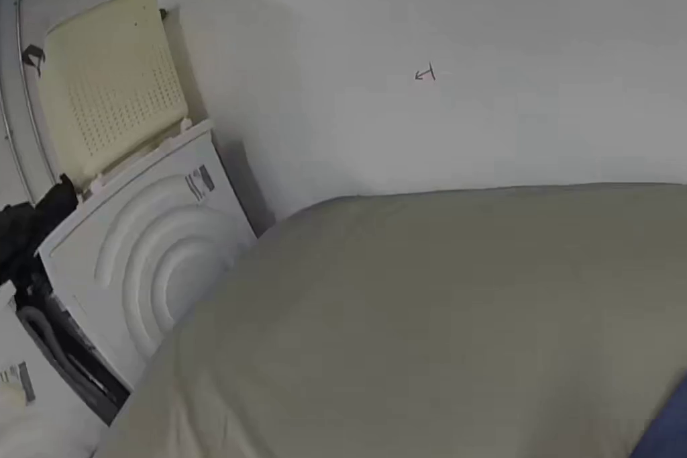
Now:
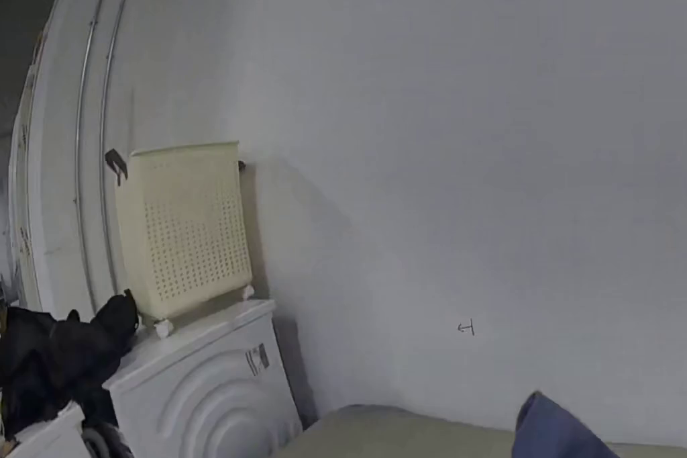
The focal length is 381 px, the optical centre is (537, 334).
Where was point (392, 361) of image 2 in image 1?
[346, 141]
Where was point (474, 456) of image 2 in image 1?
[449, 210]
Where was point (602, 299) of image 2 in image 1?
[581, 8]
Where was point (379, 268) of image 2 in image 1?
[318, 40]
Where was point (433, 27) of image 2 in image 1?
out of view
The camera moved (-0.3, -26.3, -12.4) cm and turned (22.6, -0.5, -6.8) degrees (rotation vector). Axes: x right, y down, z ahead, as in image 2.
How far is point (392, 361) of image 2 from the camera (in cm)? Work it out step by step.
Same point in image 1: (346, 141)
Lens distortion: too large to triangulate
Estimated depth ≈ 104.4 cm
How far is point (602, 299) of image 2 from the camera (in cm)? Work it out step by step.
Same point in image 1: (581, 8)
Lens distortion: too large to triangulate
Estimated depth ≈ 85.7 cm
